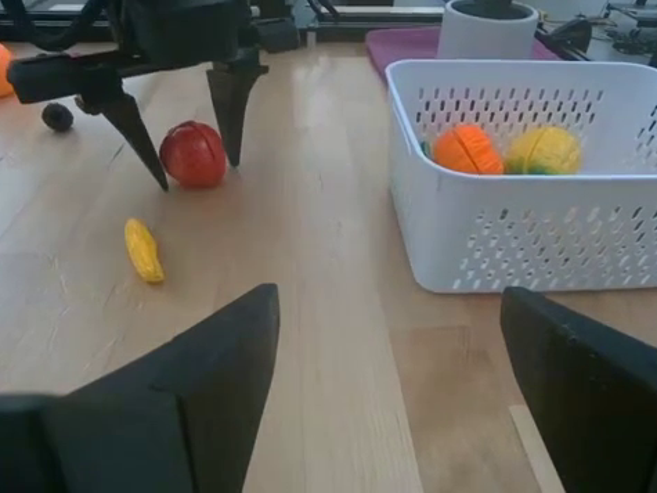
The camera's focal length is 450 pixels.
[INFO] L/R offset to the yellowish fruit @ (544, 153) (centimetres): 12.5 to the right
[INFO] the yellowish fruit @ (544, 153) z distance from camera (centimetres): 30.3
